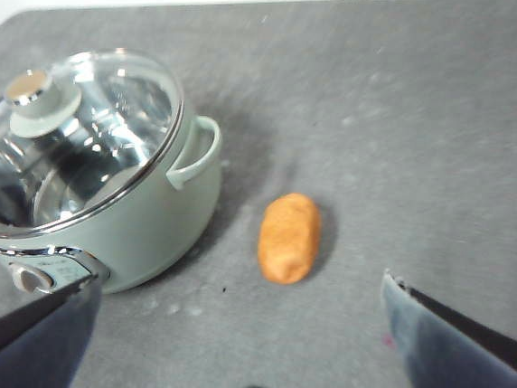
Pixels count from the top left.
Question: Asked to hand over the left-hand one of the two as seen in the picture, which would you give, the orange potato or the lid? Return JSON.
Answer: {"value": "the lid"}

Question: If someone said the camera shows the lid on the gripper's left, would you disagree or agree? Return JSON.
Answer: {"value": "agree"}

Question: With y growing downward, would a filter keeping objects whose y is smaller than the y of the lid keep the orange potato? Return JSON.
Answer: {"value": "no"}

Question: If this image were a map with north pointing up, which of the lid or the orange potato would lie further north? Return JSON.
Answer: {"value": "the lid"}

